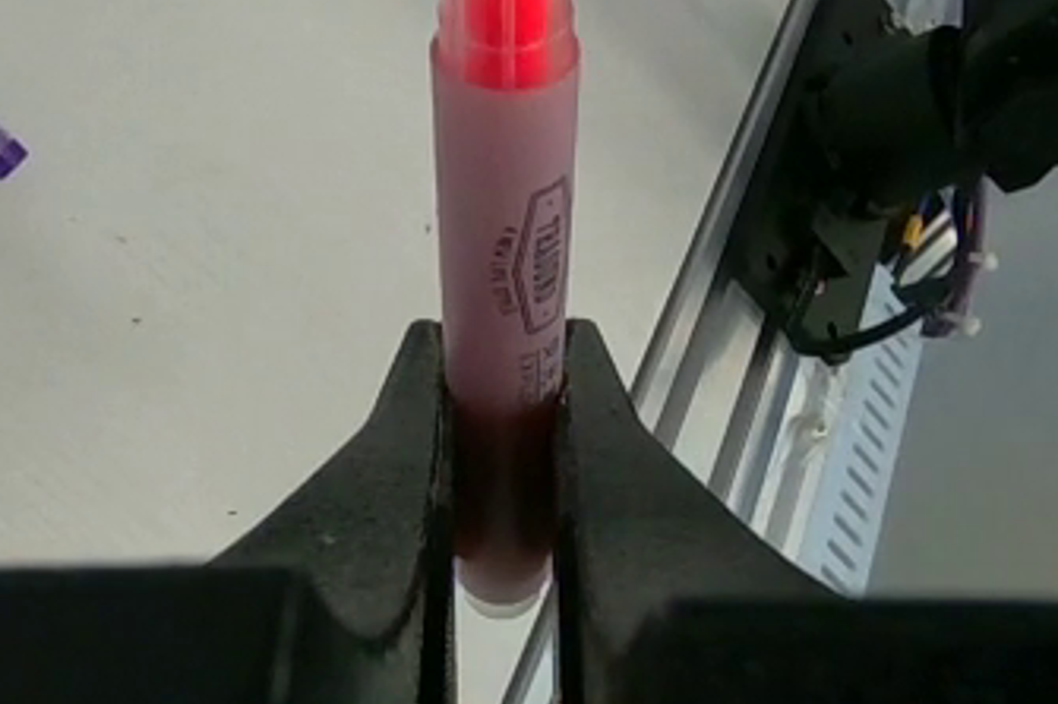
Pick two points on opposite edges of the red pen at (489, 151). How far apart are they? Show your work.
Real span ~ 1.1 cm
Opposite edges: (437, 151), (573, 151)
Apparent span = 573 - 437 = 136 px
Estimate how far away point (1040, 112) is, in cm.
42.7
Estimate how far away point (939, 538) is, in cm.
50.8
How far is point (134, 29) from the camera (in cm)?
32.4
